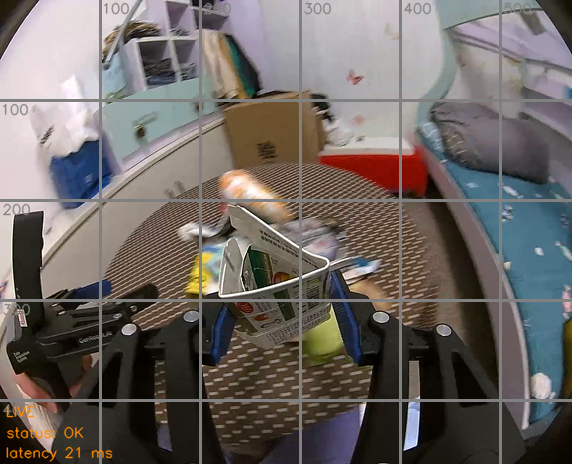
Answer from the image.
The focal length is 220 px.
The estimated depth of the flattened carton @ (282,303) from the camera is one hundred four millimetres.
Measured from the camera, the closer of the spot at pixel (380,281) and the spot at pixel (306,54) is the spot at pixel (380,281).
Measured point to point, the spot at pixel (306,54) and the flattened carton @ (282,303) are one thousand seven hundred seventy-two millimetres apart.
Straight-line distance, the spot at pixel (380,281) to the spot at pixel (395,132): one thousand six hundred seventy-six millimetres.
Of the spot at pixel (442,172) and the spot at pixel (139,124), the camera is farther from the spot at pixel (442,172).
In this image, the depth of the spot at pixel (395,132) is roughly one thousand five hundred seven millimetres.
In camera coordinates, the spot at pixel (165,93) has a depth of seven hundred ninety-one millimetres.
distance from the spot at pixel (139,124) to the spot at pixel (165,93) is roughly two hundred nineteen millimetres
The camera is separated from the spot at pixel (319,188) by four hundred fifteen millimetres.
